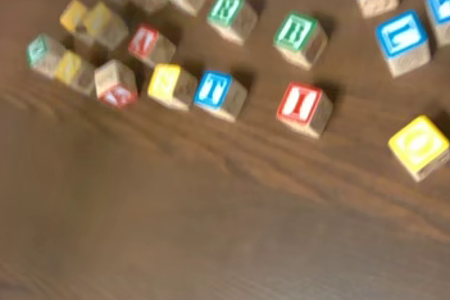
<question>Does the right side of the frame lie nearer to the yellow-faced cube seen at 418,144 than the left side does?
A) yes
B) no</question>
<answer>A) yes</answer>
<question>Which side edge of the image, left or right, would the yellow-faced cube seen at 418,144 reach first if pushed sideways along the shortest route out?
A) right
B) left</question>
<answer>A) right</answer>
